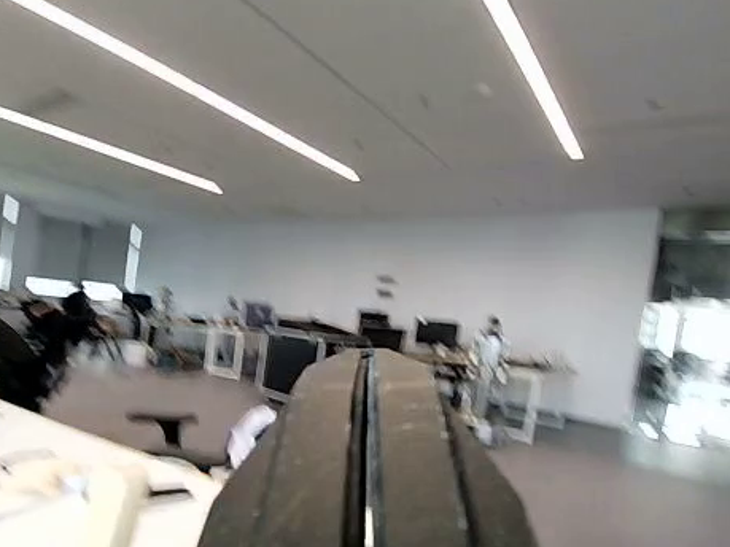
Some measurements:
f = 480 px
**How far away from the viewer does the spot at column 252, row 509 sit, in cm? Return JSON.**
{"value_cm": 5.8}

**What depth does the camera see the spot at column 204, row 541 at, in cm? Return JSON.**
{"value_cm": 5.7}

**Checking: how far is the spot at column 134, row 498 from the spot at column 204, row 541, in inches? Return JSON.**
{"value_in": 10.4}

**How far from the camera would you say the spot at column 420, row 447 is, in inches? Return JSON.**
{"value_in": 2.5}

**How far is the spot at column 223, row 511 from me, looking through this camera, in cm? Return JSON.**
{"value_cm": 6.0}

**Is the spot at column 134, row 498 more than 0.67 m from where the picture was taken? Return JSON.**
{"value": false}

